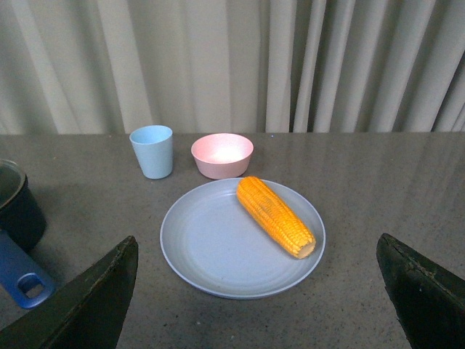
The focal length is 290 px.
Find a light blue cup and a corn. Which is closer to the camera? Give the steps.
Light blue cup: pixel (152, 145), depth: about 50.7 cm
Corn: pixel (265, 206), depth: about 41.0 cm
Depths: 41.0 < 50.7
Closer: corn
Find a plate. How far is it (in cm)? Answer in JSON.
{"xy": [215, 246], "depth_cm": 40.5}
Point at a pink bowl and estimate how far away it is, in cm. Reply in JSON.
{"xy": [221, 154], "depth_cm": 61.8}
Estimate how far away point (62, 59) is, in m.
0.631
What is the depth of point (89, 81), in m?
0.673
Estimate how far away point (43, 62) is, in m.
0.635
